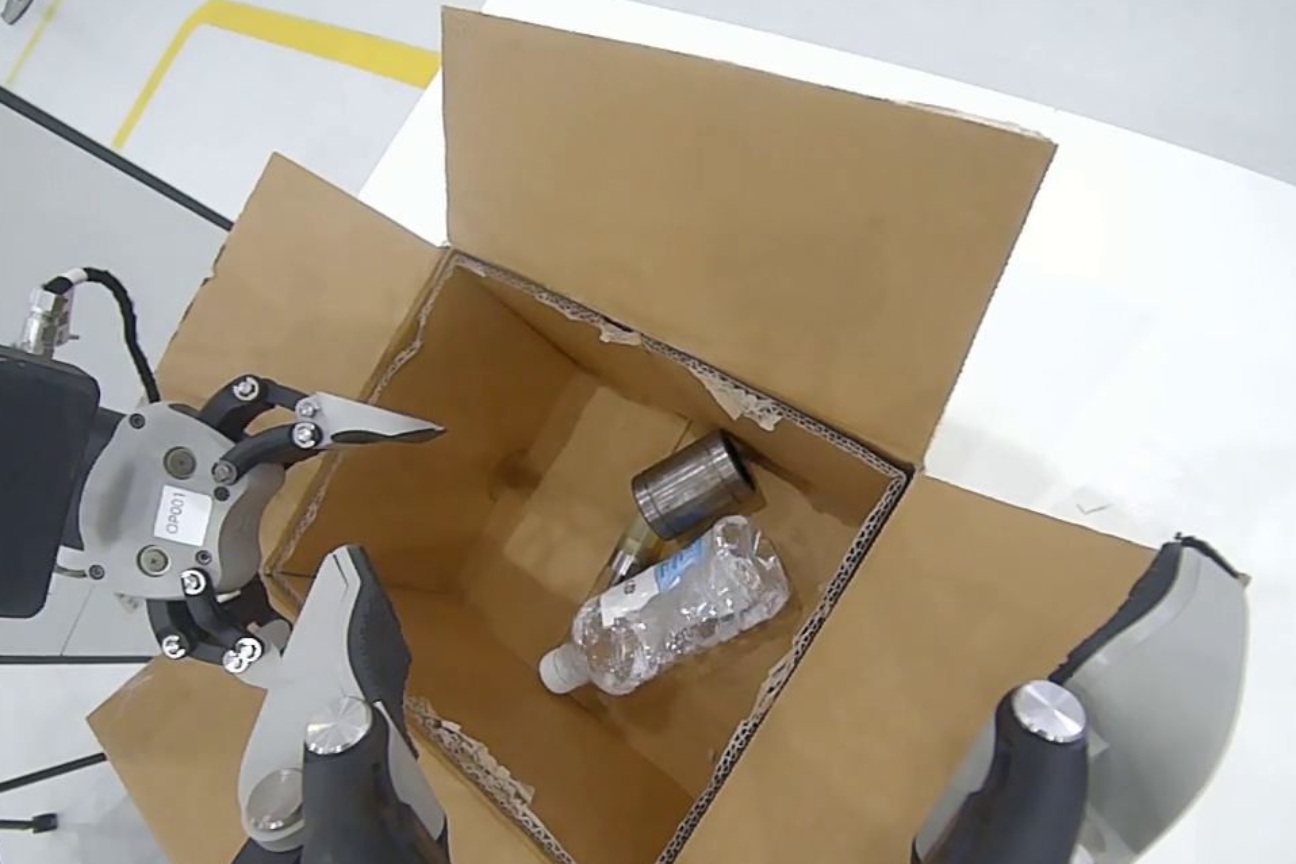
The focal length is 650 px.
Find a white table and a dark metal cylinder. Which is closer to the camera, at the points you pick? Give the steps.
White table: pixel (1250, 329), depth ≈ 36.9 cm
Dark metal cylinder: pixel (691, 479), depth ≈ 43.1 cm
Compare the depths: 36.9 < 43.1
Closer to the camera: white table
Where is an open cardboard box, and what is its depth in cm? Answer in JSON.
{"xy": [709, 165], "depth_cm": 26.6}
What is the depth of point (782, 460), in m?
0.402
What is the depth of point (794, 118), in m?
0.236
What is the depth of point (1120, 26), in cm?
103.2
